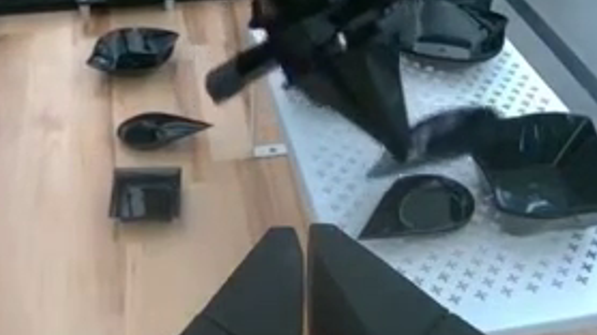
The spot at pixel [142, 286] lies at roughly 56.0cm from the camera.
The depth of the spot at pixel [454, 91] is 54.6cm.
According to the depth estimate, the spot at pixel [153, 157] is 67.1cm from the camera.
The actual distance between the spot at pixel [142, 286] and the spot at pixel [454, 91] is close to 29.1cm.
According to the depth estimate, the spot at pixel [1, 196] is 62.0cm from the camera.
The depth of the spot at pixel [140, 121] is 68.9cm.
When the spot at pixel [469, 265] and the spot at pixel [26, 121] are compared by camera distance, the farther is the spot at pixel [26, 121].
